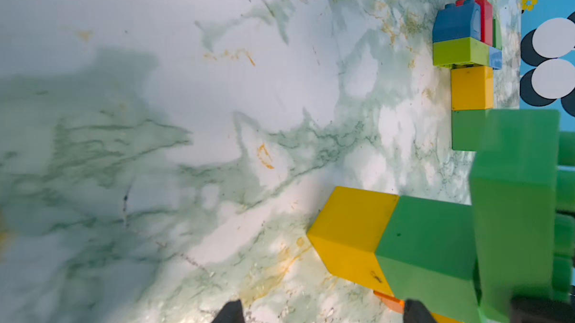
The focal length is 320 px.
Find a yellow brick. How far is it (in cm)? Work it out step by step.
Location: (348, 228)
Edges: (347, 280), (361, 190)
Apparent size = √((361 − 347)² + (280 − 190)²) = 91 px
Real size ≈ 4.3 cm
Distance = focal length × real size / apparent size = 320 × 4.3 / 91 = 15.1 cm
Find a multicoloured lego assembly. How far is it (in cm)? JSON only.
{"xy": [434, 252], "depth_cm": 12.2}
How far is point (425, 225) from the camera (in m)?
0.132
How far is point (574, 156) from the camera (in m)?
0.089
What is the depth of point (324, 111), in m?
0.169
